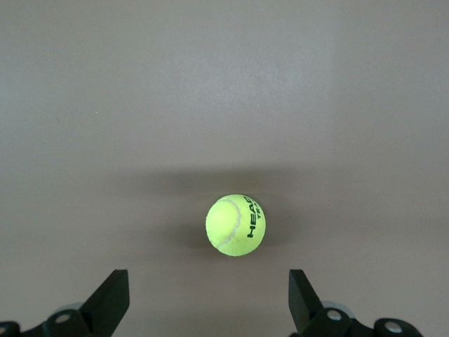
(1) How distant is the tennis ball from the gripper fingertips?
Solution: 11.5cm
